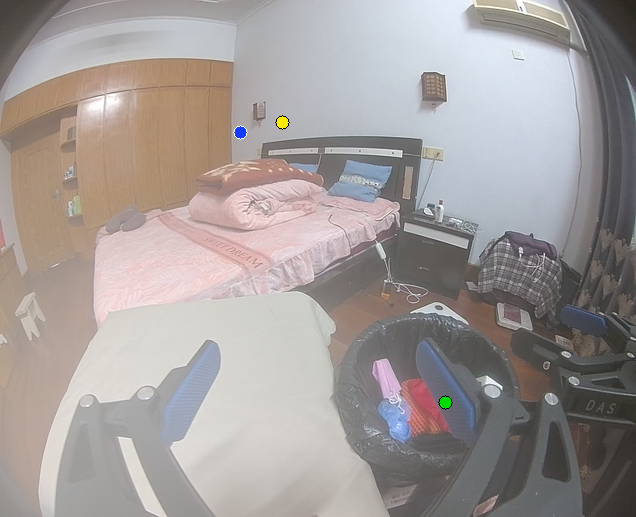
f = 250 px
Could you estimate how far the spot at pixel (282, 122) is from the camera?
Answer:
239 cm.
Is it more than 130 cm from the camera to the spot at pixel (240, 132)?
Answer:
Yep.
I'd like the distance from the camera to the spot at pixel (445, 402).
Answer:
8 cm.
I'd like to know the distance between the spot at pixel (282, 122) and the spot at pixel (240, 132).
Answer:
92 cm.
